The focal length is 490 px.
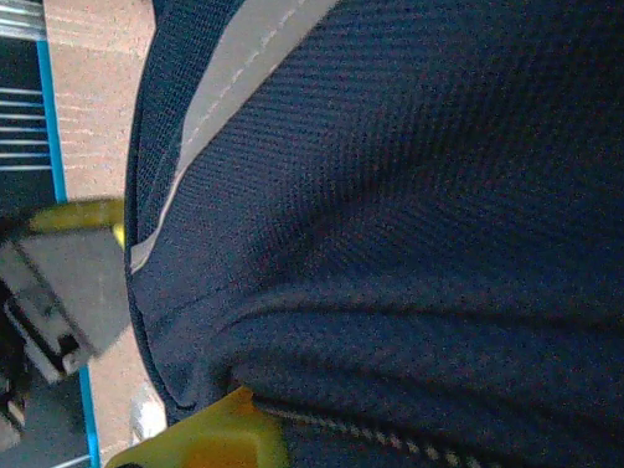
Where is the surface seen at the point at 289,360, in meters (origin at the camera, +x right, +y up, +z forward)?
(-0.003, -0.019, 0.074)

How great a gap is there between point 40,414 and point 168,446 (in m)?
0.746

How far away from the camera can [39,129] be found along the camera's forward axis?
0.700 metres

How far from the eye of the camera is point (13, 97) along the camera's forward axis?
680 mm

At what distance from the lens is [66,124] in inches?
23.77

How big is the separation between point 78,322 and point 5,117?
62.0 cm

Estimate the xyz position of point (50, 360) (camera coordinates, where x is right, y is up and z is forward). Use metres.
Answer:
(-0.107, -0.052, 0.197)

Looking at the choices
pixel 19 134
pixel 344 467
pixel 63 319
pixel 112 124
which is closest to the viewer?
pixel 344 467

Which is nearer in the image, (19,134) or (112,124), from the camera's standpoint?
(112,124)

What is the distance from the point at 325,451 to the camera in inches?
2.56

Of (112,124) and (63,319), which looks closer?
(63,319)

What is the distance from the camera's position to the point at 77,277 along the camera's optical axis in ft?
0.615

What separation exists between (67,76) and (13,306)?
0.486m

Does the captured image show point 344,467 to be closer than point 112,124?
Yes

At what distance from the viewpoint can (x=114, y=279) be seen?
19.3 centimetres

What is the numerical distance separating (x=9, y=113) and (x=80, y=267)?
623 mm

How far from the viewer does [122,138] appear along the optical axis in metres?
0.469

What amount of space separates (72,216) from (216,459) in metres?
0.160

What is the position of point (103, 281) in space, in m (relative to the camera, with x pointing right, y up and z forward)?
(-0.083, -0.019, 0.192)

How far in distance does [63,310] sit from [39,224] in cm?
3.7

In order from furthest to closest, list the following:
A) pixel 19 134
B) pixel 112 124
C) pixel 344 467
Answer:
pixel 19 134
pixel 112 124
pixel 344 467

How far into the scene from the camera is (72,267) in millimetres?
186

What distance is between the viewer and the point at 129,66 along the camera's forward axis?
0.439 metres
